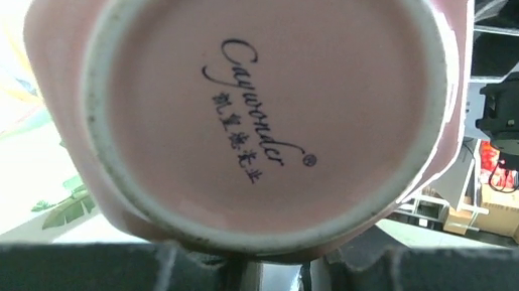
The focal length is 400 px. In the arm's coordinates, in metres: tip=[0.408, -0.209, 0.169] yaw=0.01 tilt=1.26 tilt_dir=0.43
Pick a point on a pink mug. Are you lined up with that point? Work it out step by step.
Pink mug: pixel (248, 46)
Spot straight below the gripper: (1, 116)
Error right in the picture ≈ -0.062 m (measured parallel to the ground, though from here the point appears right of the landing spot)
Error up in the picture ≈ 0.068 m
Picture right, in the arm's axes = (cos(yaw), sin(yaw)) = (cos(0.01), sin(0.01)) = (1.000, 0.010)
Picture up, in the arm's axes = (-sin(yaw), cos(yaw)) = (-0.010, 1.000)
Move = error right × picture right + error up × picture up = -0.062 × (1.000, 0.010) + 0.068 × (-0.010, 1.000) = (-0.063, 0.067) m
Target = tip + move = (0.408, -0.209) + (-0.063, 0.067) = (0.345, -0.142) m
Length of the move = √((-0.063)² + 0.067²) = 0.092 m
Lined up (within 0.02 m)? 0.092 ≥ 0.02, so no
